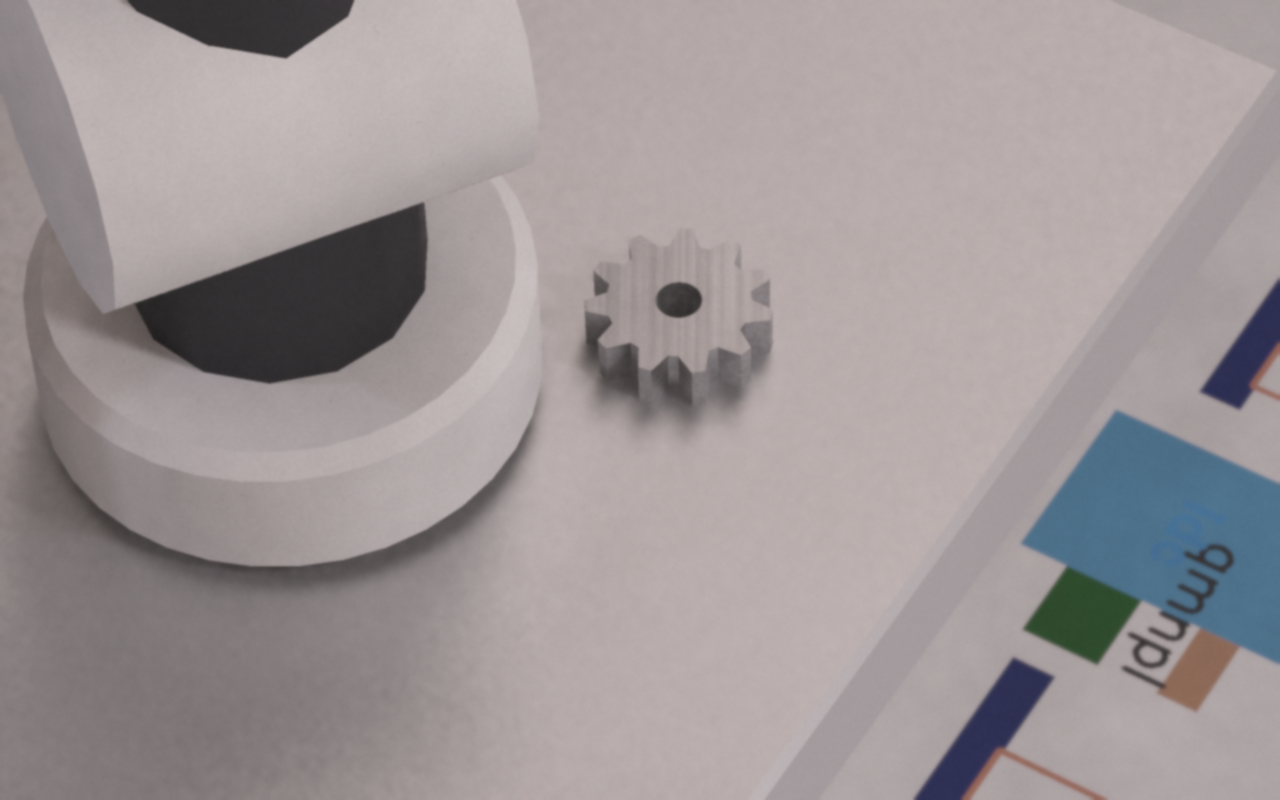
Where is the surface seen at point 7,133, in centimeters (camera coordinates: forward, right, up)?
(103.3, -13.4, 5.7)

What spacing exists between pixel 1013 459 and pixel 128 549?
177 mm

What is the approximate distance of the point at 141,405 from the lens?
940mm

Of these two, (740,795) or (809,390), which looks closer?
(740,795)

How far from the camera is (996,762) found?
170.8 cm

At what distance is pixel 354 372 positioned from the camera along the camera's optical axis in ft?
3.098

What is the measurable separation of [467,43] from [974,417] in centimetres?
15.2

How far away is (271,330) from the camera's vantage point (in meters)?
0.931

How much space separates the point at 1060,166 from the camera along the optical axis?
1020 mm

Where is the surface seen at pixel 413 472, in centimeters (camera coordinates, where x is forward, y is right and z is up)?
(94.3, -4.4, -1.4)

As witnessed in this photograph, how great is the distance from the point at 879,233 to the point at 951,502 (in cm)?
7.2

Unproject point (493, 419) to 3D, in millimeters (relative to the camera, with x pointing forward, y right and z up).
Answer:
(954, -29, -4)

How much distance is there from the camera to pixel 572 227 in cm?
101.3

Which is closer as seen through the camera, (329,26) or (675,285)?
(329,26)

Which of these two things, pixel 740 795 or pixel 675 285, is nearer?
pixel 740 795

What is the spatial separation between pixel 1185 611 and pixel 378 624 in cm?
83.6

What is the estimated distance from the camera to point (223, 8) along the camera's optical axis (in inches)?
34.04

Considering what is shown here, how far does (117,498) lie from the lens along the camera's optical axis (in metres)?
0.955

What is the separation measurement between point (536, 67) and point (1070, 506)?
766 mm

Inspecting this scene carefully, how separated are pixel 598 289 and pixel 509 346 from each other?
0.048m

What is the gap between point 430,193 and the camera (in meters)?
0.909
